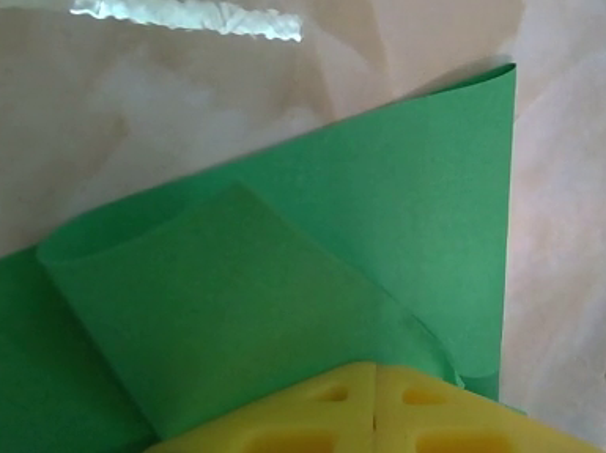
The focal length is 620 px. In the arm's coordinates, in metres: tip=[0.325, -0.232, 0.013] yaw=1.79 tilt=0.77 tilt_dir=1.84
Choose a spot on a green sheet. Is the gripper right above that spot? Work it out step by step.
Green sheet: at (348, 244)
Going straight down, the gripper lands at: (369, 391)
Offset right in the picture ≈ -0.005 m
Offset up in the picture ≈ 0.029 m
Picture right, in the arm's axes = (cos(yaw), sin(yaw)) = (cos(1.79), sin(1.79)) = (-0.217, 0.976)
Picture up, in the arm's axes = (-sin(yaw), cos(yaw)) = (-0.976, -0.217)
Move = offset right × picture right + offset up × picture up = -0.005 × (-0.217, 0.976) + 0.029 × (-0.976, -0.217) = (-0.027, -0.011) m
New position = tip + move = (0.325, -0.232) + (-0.027, -0.011) = (0.298, -0.243) m
Distance to move = √((-0.027)² + (-0.011)²) = 0.029 m
Lined up (within 0.02 m)? 0.029 ≥ 0.02, so no
